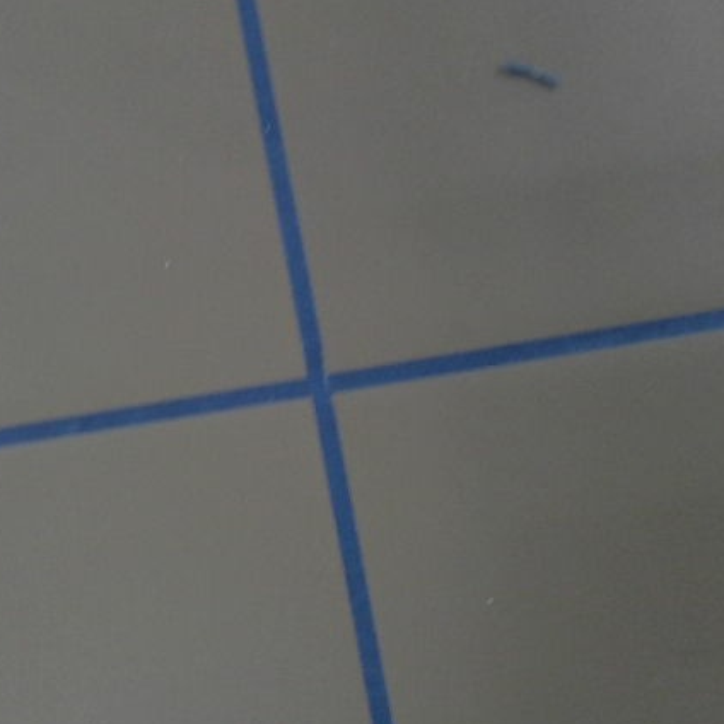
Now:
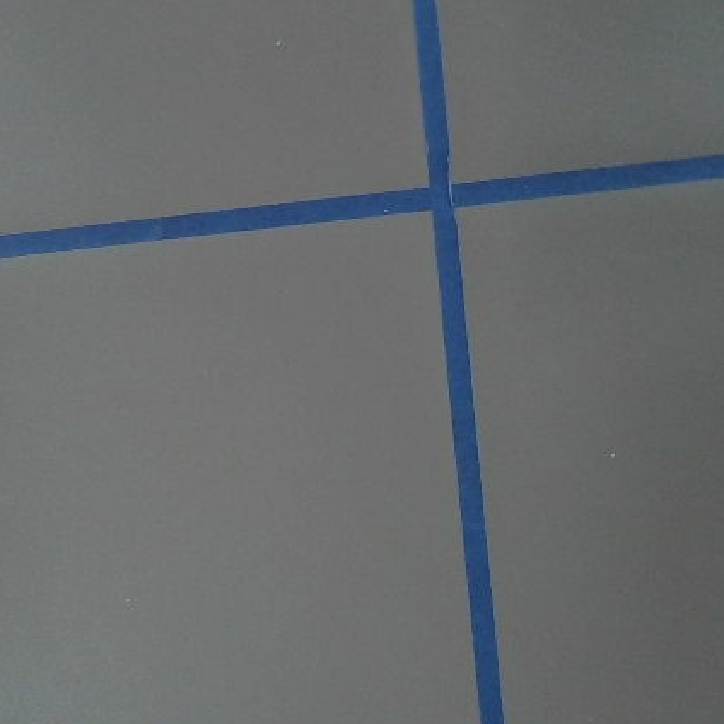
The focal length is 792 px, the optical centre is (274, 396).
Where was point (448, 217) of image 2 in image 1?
[326, 402]
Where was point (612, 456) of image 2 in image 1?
[488, 606]
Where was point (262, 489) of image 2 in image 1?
[179, 653]
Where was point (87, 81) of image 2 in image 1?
[8, 301]
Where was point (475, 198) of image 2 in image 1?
[348, 384]
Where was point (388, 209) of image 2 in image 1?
[274, 398]
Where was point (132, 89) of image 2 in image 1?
[46, 307]
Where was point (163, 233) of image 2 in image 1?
[79, 429]
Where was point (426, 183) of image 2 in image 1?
[304, 374]
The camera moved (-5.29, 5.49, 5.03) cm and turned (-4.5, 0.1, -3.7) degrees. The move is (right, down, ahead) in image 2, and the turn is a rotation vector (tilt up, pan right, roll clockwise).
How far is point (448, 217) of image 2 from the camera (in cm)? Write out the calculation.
Same point in image 1: (326, 402)
Lens distortion: small
Without the rotation = (326, 402) rotated by (4.5, -0.1, 3.7) degrees = (326, 343)
Parallax in y = 343 - 217 = 126 px
Pixels from centre = 343 - 396 = -53 px
Depth = (focal length * move down - pixels from centre * move ahead) / parallax = (792 * 5.49 - (-53) * 5.03) / 126 = (4348.08 - (-266.59)) / 126 = 4614.67 / 126 = 36.6 cm
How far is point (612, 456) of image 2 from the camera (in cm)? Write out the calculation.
Same point in image 1: (488, 606)
Lens distortion: small
Without the rotation = (488, 606) rotated by (4.5, -0.1, 3.7) degrees = (471, 554)
Parallax in x = 471 - 612 = -141 px
Pixels from centre = 471 - 274 = 197 px
Depth = (focal length * move right - pixels from centre * move ahead) / parallax = (792 * (-5.29) - 197 * 5.03) / (-141) = (-4189.68 - 990.91) / (-141) = -5180.59 / (-141) = 36.7 cm
